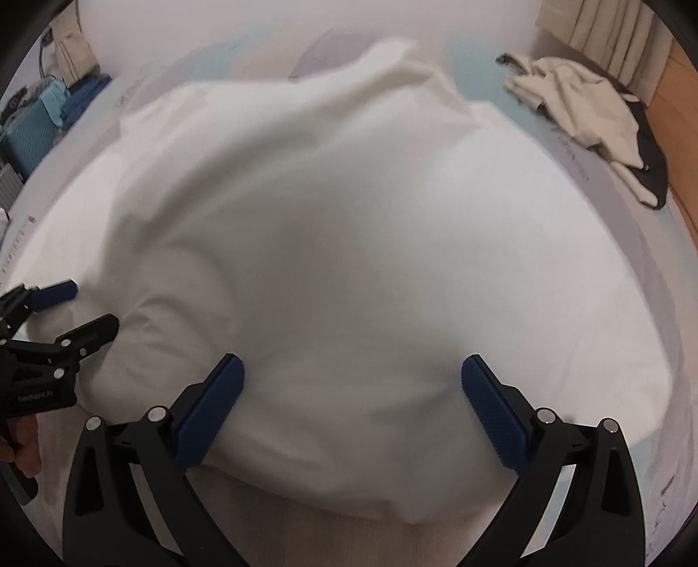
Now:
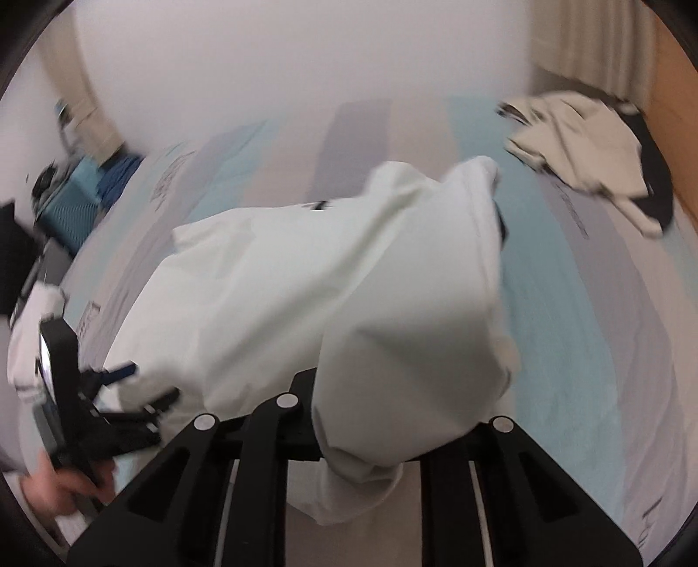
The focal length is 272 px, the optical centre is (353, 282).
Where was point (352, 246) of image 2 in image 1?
[329, 92]
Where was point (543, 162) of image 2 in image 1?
[542, 104]
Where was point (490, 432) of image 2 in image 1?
on the gripper
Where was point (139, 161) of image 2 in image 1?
[108, 82]
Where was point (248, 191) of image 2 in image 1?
hidden
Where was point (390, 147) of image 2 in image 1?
hidden
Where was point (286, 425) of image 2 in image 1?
on the gripper
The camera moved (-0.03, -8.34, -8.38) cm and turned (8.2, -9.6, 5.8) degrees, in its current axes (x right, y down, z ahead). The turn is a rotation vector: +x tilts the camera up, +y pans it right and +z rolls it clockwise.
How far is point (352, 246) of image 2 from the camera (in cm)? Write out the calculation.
In image 1: (329, 92)
Lens distortion: too large to triangulate
Depth: about 27.7 cm
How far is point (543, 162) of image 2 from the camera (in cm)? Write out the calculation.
In image 1: (542, 104)
Lens distortion: too large to triangulate
Depth: about 39.6 cm
